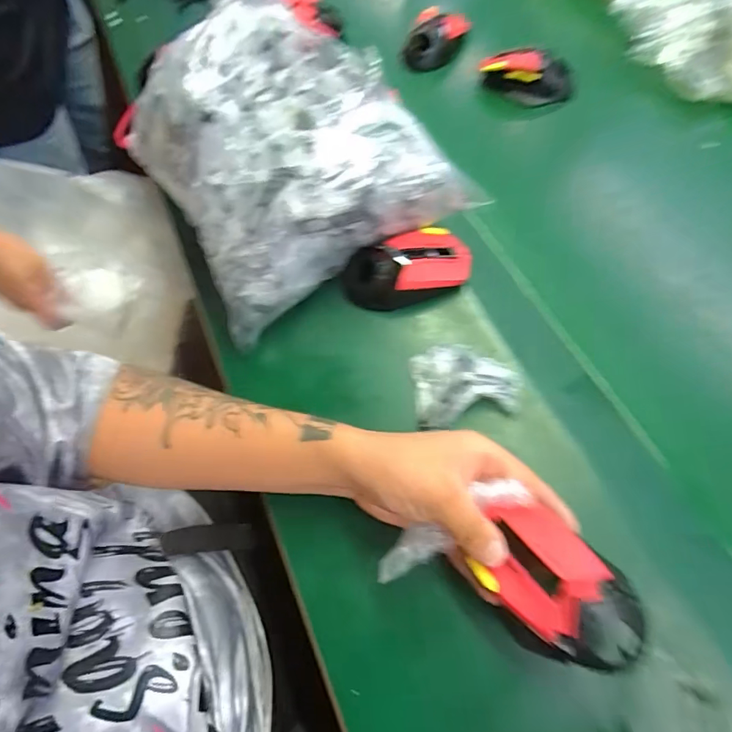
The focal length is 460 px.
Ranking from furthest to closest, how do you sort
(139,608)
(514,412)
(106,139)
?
(106,139) → (514,412) → (139,608)

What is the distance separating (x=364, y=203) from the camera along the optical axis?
395 millimetres

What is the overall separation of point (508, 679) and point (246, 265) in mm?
373

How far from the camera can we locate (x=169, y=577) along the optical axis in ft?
1.127

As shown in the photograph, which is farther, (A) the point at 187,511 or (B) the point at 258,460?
(A) the point at 187,511

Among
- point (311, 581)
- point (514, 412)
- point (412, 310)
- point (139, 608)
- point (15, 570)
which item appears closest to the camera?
point (15, 570)

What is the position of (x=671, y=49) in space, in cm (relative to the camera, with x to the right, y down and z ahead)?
(35.1, -36.3, 53.0)

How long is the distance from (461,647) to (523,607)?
7.2 cm

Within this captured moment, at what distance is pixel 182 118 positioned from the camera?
409 mm

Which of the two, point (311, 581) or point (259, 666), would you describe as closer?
point (311, 581)

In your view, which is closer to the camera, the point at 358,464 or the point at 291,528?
the point at 358,464

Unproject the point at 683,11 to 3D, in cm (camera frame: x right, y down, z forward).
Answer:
(37.1, -41.5, 53.9)

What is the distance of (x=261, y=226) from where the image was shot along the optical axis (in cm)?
39.0

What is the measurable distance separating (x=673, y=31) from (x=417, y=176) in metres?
0.412

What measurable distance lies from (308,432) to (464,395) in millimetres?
135

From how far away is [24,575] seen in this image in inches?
9.47

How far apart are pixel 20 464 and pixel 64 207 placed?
0.515 metres

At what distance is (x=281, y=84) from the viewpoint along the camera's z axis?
49.1 cm

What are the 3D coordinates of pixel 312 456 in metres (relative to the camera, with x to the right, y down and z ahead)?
(-0.038, 0.064, 0.325)

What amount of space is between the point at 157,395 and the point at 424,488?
21.3 centimetres

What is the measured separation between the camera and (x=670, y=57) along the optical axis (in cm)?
53.1

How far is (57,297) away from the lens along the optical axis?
557 mm

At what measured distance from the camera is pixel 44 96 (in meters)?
0.724
